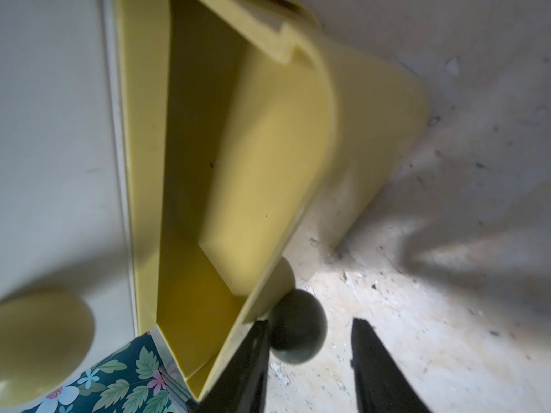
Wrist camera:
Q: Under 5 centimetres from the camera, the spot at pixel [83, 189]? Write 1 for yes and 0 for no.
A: 0
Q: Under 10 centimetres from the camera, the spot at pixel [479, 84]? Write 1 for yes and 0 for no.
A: 1
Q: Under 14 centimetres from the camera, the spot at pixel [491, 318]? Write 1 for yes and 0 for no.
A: 1
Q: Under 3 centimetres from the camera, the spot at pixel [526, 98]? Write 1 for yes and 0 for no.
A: 0
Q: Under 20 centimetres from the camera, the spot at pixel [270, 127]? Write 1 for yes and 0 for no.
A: 1
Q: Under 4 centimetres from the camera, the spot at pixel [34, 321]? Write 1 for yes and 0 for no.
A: 0
